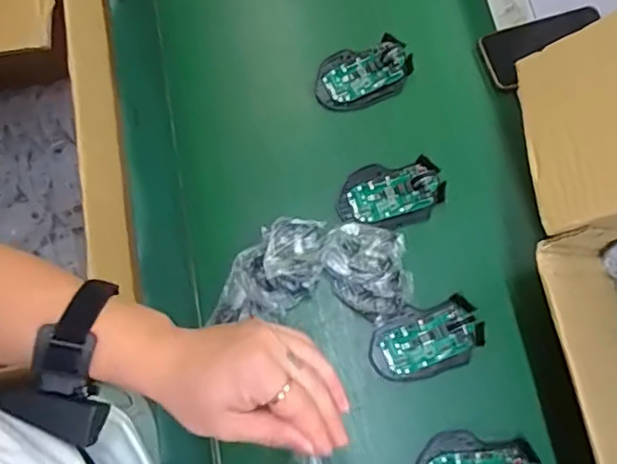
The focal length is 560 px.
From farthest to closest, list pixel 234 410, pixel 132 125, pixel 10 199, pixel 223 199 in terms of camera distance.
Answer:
pixel 10 199 → pixel 223 199 → pixel 132 125 → pixel 234 410

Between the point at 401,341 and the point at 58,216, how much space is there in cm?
55.4

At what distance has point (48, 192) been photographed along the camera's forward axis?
86.4cm

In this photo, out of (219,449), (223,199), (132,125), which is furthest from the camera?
(223,199)

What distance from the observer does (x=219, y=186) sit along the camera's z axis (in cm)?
70.5

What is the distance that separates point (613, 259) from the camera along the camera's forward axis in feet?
1.705

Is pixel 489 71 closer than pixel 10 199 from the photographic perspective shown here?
Yes

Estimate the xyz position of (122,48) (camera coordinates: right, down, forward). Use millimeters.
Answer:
(-220, -216, 666)

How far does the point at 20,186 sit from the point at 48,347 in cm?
59.8

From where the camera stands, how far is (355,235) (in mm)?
590

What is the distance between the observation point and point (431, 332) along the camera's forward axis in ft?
1.883

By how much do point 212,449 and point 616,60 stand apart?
1.660ft

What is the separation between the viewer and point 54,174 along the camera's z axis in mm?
875

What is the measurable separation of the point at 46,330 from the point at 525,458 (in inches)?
17.48

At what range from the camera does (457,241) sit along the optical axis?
0.771 m

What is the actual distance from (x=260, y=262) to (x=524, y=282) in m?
0.341

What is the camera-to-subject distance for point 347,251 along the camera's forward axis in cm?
57.7

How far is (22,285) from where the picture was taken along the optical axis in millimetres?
368

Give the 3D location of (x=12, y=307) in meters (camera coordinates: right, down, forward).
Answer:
(-0.191, 0.048, 0.365)

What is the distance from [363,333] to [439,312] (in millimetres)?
81

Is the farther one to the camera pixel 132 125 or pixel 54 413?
pixel 132 125

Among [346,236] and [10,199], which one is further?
[10,199]

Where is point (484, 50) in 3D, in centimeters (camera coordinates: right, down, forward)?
(20.7, -21.4, 66.6)
